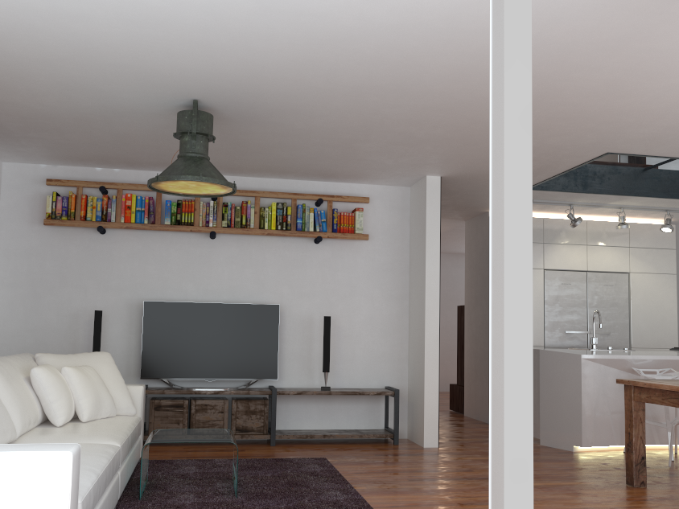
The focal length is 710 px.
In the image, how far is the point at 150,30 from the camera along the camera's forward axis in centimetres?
359

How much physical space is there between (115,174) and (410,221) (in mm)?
2880

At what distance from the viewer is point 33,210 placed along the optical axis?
654 centimetres

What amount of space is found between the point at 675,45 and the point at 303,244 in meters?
4.05

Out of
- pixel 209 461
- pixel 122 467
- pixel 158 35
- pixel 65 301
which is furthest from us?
pixel 65 301

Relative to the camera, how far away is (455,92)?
4.38 metres

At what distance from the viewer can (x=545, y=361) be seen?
6.75 metres

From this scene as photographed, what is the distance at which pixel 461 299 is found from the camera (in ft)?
42.8

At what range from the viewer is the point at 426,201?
6.68m

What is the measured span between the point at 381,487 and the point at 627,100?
9.68 ft

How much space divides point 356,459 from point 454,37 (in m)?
3.53

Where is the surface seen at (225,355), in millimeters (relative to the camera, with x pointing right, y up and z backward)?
(-1043, -930, -6532)

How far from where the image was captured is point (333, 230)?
687 centimetres

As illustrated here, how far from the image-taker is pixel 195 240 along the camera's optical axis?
22.2ft

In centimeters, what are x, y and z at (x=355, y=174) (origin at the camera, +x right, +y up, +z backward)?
(16, 75, -670)

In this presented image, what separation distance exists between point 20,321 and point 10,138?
1.70 m

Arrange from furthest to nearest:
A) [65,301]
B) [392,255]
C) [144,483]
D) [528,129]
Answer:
[392,255] > [65,301] > [144,483] > [528,129]

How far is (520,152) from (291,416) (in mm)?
5159

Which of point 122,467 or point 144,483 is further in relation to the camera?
point 144,483

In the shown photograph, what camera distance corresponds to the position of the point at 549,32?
3.50 m

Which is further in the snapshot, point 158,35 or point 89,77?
point 89,77

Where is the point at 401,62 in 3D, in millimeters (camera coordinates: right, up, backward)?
(342, 1054, -3929)

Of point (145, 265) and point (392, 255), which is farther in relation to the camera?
point (392, 255)
